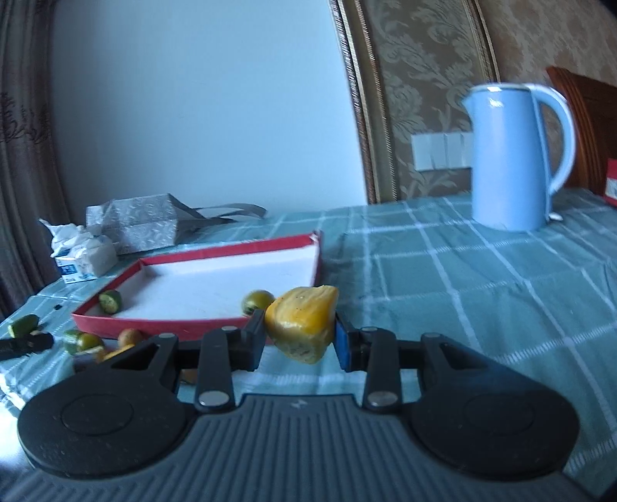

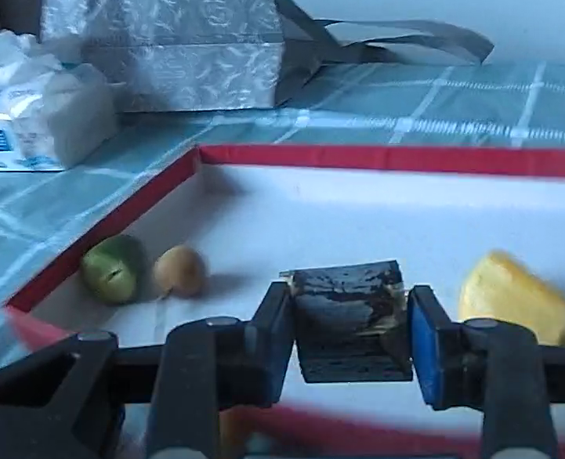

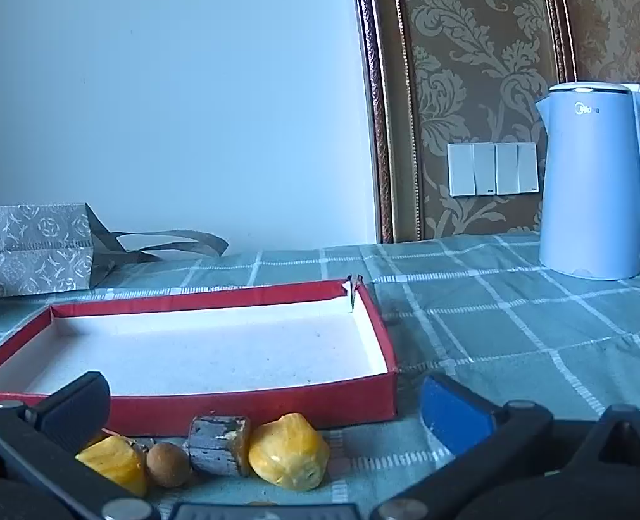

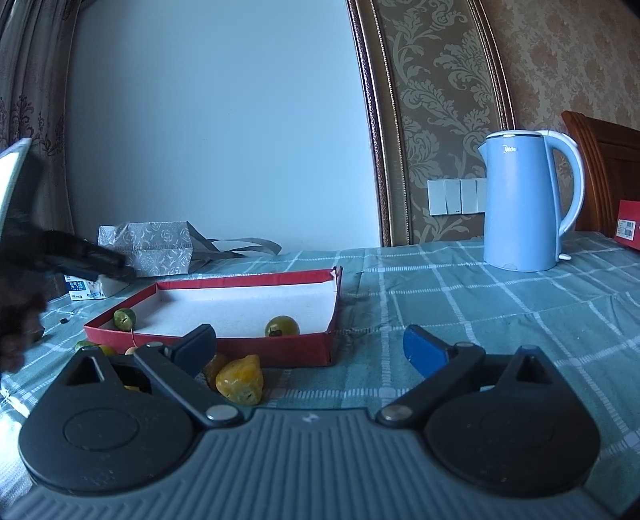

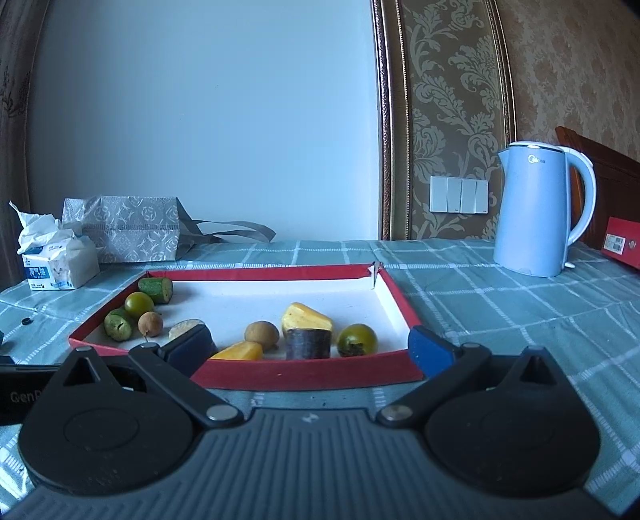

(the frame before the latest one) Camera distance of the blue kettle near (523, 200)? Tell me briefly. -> Somewhere near 0.385m.
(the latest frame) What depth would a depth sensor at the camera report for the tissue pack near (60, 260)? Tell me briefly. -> Around 0.360m.
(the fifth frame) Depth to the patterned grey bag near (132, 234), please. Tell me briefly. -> Close to 0.496m.
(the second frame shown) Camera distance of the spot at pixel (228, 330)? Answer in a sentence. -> The camera is 0.102m from the spot at pixel (228, 330).
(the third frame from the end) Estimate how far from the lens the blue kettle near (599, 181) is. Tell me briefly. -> Estimated at 0.485m.
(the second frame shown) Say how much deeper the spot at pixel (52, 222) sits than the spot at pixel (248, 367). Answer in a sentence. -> It's 0.312m deeper.
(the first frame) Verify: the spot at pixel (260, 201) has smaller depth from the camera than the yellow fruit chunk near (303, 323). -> No.
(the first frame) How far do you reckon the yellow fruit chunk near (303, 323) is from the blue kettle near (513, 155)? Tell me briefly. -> Just about 0.423m.
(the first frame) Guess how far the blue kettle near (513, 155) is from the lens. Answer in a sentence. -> The blue kettle near (513, 155) sits about 0.340m away.
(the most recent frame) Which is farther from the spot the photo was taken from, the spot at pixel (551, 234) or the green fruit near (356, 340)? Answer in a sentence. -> It would be the spot at pixel (551, 234).
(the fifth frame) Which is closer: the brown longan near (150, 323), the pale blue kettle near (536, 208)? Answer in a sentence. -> I'd say the brown longan.
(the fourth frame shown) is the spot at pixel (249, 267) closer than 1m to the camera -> Yes.
